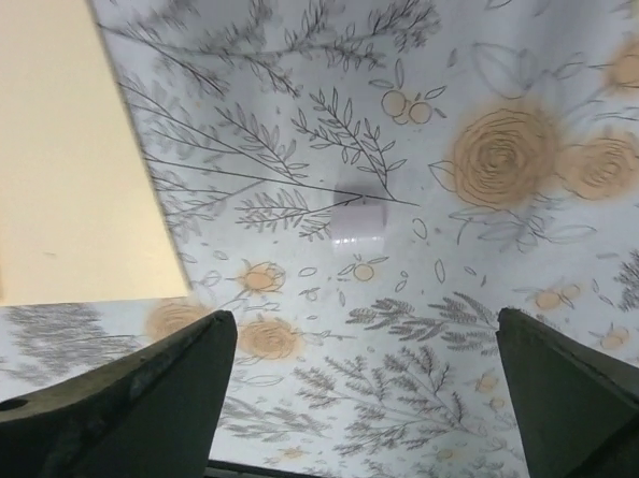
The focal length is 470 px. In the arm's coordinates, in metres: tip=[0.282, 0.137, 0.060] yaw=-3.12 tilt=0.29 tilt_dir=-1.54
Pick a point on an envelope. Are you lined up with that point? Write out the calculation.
Envelope: pixel (36, 214)
Where the gripper would land: (367, 226)
Gap right in the image ≈ -0.141 m
Gap up in the image ≈ 0.008 m
Image right, in the arm's axes = (cos(yaw), sin(yaw)) = (cos(-3.12), sin(-3.12)) = (-1.000, -0.022)
Image up, in the arm's axes = (-sin(yaw), cos(yaw)) = (0.022, -1.000)
Move = gap right × image right + gap up × image up = -0.141 × (-1.000, -0.022) + 0.008 × (0.022, -1.000) = (0.141, -0.005) m
New position = tip + move = (0.282, 0.137) + (0.141, -0.005) = (0.423, 0.132) m
Length of the move = √(0.141² + (-0.005)²) = 0.141 m
Lined up (within 0.02 m)? 0.141 ≥ 0.02, so no
